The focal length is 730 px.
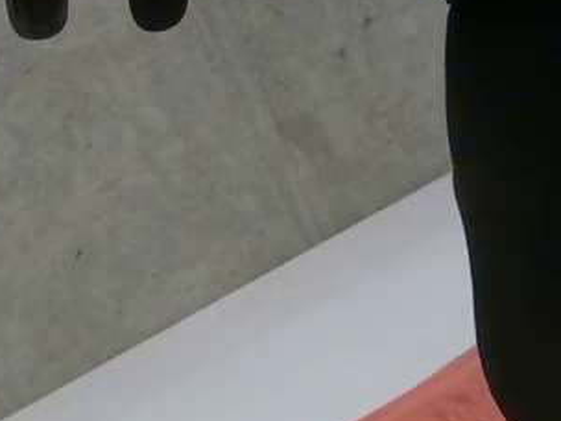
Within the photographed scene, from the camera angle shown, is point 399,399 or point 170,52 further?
point 170,52

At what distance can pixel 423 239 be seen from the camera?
591 mm

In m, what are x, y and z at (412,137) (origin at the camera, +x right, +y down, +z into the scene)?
(0.127, -0.070, 0.752)

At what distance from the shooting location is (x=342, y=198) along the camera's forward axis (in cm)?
72.7

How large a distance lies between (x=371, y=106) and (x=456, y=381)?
1.384 ft

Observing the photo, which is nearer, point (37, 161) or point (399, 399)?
point (399, 399)

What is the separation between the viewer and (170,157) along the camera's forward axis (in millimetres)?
668

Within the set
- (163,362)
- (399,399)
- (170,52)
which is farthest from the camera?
(170,52)

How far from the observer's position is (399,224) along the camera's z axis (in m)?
0.665

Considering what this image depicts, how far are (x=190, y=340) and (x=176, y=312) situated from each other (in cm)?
7.8

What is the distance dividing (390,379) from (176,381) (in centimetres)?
19.1

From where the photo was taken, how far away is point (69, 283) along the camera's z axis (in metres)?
0.636

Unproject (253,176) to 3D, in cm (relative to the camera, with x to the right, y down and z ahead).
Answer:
(-2.7, -3.1, 69.6)

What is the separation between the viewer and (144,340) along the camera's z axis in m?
0.660

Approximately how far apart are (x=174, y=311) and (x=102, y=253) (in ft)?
0.284

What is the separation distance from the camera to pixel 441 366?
1.227ft

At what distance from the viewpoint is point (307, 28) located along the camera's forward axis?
2.334 feet

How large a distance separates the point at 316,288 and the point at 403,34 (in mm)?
294

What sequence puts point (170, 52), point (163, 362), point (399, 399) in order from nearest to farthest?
point (399, 399) → point (163, 362) → point (170, 52)

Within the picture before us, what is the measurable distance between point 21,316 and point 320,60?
36.7cm

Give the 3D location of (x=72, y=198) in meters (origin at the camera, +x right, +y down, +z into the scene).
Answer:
(-0.185, -0.011, 0.637)

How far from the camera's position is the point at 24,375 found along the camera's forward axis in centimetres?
62.3

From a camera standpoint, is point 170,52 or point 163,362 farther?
point 170,52
